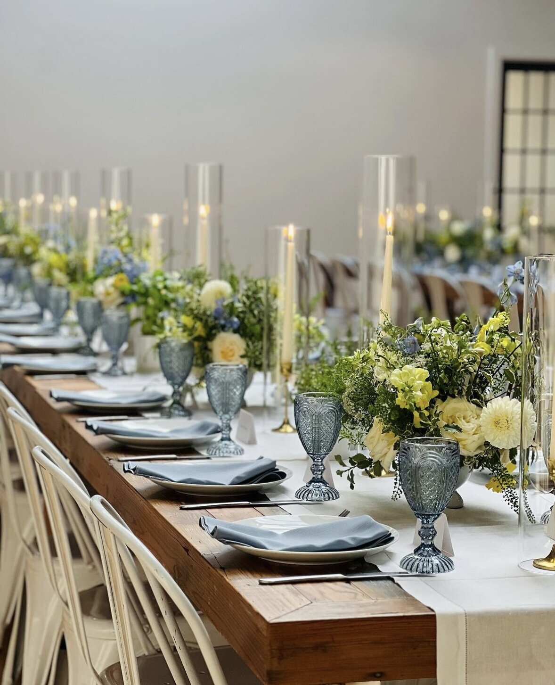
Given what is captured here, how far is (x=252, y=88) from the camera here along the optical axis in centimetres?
920

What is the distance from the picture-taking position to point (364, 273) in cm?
222

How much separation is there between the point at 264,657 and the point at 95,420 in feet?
3.90

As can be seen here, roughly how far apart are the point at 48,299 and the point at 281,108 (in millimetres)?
5845

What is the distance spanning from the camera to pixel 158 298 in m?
3.02

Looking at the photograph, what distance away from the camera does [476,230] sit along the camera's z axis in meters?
8.77

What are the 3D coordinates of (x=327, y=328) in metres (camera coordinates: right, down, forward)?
(0.19, -0.05, 3.94)

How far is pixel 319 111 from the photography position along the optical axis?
949 cm

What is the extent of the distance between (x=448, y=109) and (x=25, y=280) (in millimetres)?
6244

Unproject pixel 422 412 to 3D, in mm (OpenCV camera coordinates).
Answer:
(210, 102, 1518)

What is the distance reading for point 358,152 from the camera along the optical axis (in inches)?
382

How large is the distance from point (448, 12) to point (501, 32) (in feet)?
1.89

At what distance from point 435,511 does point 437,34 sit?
9238 millimetres

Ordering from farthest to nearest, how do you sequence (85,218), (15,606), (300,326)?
(85,218), (15,606), (300,326)

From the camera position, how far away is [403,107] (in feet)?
32.2

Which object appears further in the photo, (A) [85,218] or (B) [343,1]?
(B) [343,1]

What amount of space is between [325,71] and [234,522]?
8.49 m

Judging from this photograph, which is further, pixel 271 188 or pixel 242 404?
pixel 271 188

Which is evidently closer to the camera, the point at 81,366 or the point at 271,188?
the point at 81,366

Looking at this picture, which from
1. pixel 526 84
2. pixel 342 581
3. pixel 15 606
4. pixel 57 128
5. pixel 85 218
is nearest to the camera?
pixel 342 581

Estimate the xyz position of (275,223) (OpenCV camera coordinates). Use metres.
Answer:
(-0.02, -1.05, 9.23)

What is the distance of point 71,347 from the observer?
342 cm

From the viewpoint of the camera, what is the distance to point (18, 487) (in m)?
2.94
